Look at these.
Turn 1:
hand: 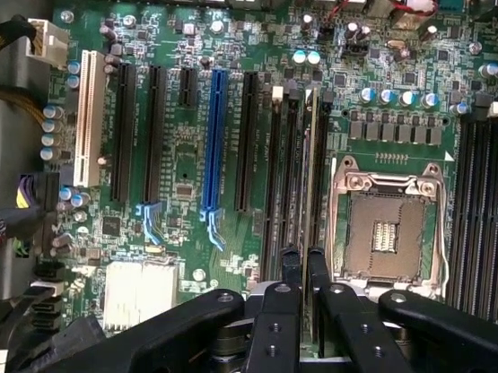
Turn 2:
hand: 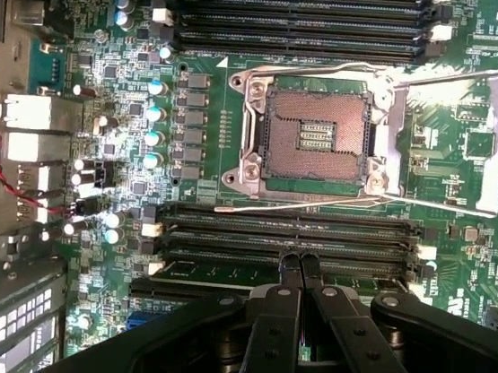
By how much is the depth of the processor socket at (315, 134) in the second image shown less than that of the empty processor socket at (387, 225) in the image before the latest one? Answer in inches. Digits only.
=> 1.3
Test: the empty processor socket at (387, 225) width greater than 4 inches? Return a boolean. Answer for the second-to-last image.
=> false
